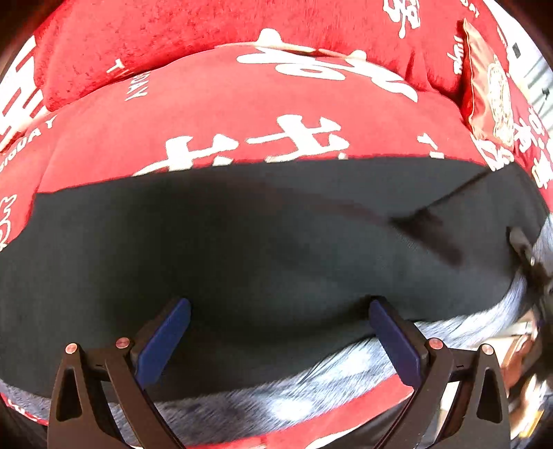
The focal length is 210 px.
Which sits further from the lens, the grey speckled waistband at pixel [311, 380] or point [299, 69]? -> point [299, 69]
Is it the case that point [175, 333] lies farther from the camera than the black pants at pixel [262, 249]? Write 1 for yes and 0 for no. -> 0
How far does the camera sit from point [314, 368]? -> 0.103 m
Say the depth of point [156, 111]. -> 0.180 m
